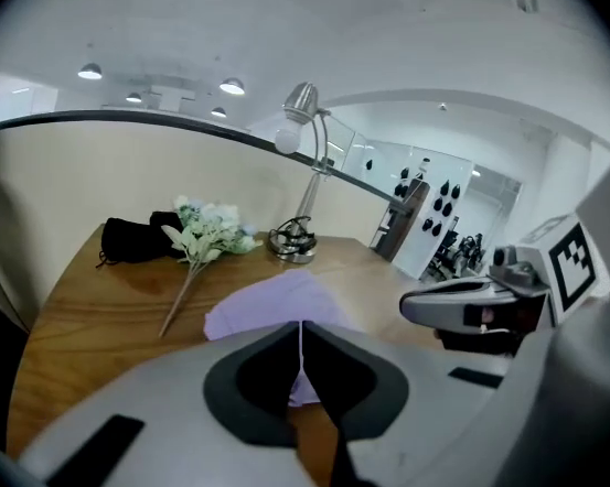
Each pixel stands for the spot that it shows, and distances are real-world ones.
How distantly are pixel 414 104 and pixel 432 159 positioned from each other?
127.7 centimetres

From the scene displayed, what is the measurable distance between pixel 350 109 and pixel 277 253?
4.057 metres

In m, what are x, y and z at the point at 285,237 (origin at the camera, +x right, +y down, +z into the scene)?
(-0.059, -0.018, 0.487)

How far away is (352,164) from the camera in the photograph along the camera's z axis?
3.844 m

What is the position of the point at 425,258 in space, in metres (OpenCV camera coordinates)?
(2.245, 0.282, 2.741)

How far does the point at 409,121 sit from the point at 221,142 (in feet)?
13.276

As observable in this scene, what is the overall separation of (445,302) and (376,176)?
13.449ft

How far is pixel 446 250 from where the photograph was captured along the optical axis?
131.20 inches

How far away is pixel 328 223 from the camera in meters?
0.706

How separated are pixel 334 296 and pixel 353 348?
0.317 meters

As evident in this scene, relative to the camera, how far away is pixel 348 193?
27.04 inches

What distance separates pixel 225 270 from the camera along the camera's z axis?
12.60 inches

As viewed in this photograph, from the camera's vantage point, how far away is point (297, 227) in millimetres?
461

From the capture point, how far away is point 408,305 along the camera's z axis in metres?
0.137

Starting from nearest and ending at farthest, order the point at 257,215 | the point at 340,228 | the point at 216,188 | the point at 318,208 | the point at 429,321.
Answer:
the point at 429,321 → the point at 216,188 → the point at 257,215 → the point at 318,208 → the point at 340,228

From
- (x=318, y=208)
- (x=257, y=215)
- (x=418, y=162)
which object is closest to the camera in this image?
(x=257, y=215)

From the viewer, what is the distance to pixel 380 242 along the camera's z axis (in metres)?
1.328

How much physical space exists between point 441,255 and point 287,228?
4.416m

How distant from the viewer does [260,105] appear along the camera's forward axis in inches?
131.71

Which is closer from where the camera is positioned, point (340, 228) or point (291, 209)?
point (291, 209)

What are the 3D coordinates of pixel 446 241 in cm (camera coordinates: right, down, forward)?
(333.2, -2.9, 328.2)

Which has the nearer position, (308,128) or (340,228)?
(340,228)

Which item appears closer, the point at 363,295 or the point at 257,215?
the point at 363,295
